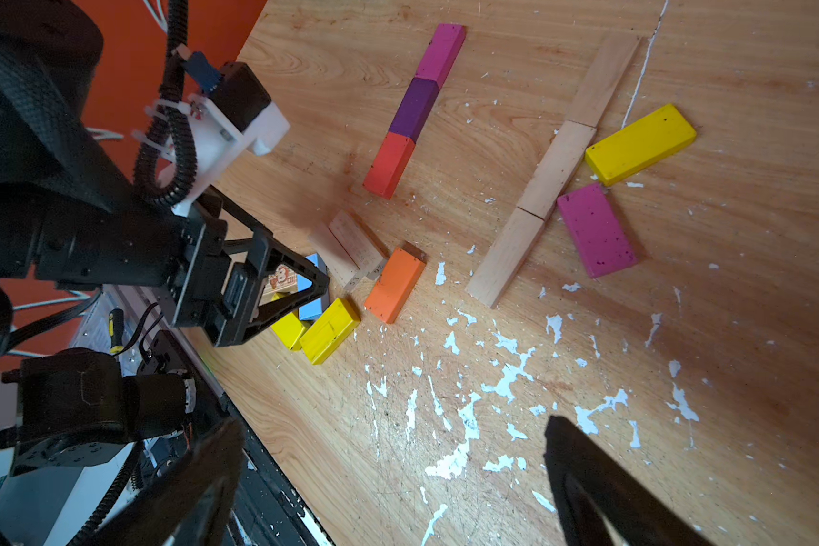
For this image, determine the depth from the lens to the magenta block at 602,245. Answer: 22.5 centimetres.
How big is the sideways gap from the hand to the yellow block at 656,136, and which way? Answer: Right: 18.4 centimetres.
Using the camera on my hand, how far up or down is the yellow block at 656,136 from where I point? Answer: Up: 5.6 centimetres.
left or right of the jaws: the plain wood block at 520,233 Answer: Right.
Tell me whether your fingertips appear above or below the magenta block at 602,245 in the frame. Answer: Below.
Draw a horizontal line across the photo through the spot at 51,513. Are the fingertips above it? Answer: Yes.
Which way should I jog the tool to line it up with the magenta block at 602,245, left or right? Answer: Right.
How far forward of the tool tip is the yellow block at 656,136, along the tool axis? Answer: 17.6 centimetres.
